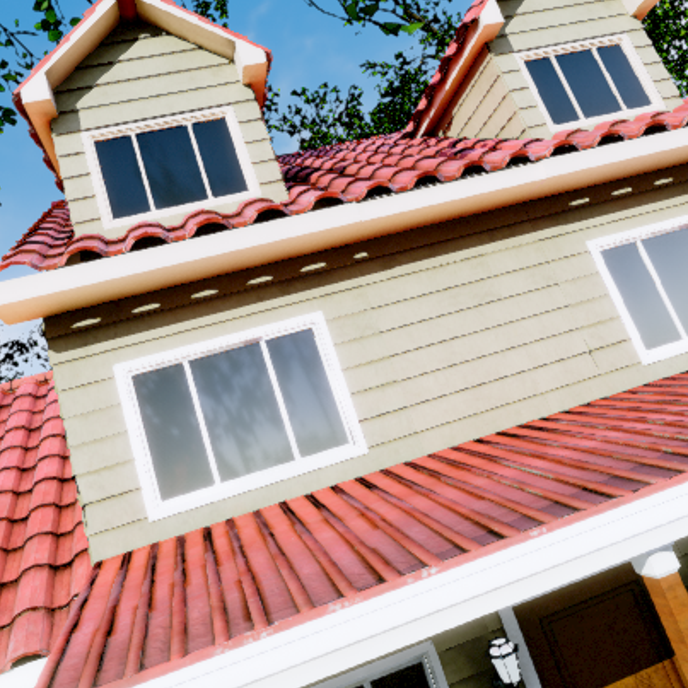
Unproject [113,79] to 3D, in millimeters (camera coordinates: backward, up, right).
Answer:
(-5398, 2767, -2417)

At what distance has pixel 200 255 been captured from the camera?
4.63 m

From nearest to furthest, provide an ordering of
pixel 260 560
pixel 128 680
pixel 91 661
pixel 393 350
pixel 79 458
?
pixel 128 680 → pixel 91 661 → pixel 260 560 → pixel 79 458 → pixel 393 350

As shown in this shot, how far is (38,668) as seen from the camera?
4.34m

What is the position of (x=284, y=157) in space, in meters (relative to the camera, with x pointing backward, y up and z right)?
(-9.21, 3.18, -1.06)

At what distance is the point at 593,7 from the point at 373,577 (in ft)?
24.3

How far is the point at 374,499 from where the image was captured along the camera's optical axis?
4.25 meters

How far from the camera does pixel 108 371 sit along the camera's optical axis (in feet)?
15.3

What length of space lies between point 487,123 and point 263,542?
5.68 meters

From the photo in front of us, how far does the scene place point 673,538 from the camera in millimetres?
3312

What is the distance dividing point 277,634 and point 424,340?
10.9 ft

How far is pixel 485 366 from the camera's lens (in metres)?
5.53

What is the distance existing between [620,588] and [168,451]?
4.27m

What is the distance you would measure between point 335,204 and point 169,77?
7.34ft

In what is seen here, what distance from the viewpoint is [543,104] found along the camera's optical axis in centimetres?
658

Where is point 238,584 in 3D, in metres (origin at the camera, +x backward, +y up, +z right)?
(-3.25, -1.44, -0.65)

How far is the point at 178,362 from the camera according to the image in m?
4.87

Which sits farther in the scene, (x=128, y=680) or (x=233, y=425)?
(x=233, y=425)

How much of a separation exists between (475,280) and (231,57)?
3.53m

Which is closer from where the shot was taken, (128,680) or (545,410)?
(128,680)

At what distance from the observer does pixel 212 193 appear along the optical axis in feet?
17.7

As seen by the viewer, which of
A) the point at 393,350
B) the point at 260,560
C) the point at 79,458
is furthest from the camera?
the point at 393,350
